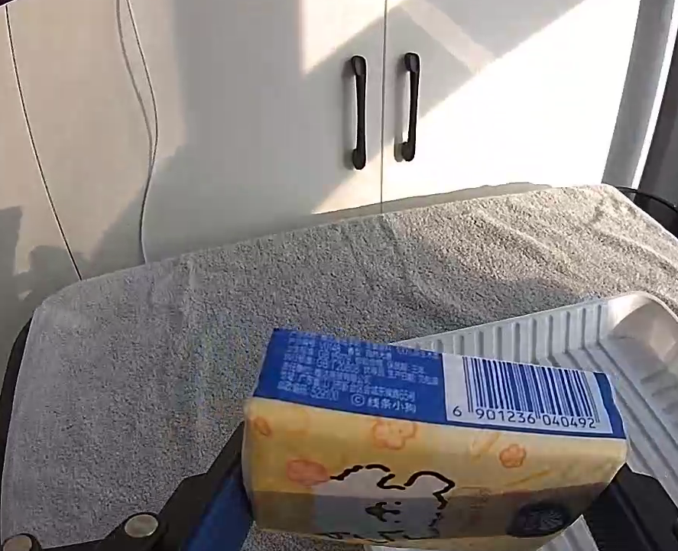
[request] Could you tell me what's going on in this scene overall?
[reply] A gripper is holding a yellow and blue pack with a barcode and a cartoon drawing above a surface covered with a grey towel. A white ribbed tray sits on the towel, partly behind the pack. In the background are pale cabinet doors with dark handles.
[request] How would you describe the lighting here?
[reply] Bright light falls across the background from one side, leaving strong patches of light and shadow.
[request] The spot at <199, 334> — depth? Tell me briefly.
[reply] Close to 35.6cm.
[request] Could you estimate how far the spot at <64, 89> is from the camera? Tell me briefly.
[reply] Roughly 38.2cm.
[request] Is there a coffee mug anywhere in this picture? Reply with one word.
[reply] No
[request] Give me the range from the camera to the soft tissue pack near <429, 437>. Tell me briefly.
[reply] Approximately 7.5cm.
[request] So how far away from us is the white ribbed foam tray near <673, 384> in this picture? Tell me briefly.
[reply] The depth is 27.6cm.
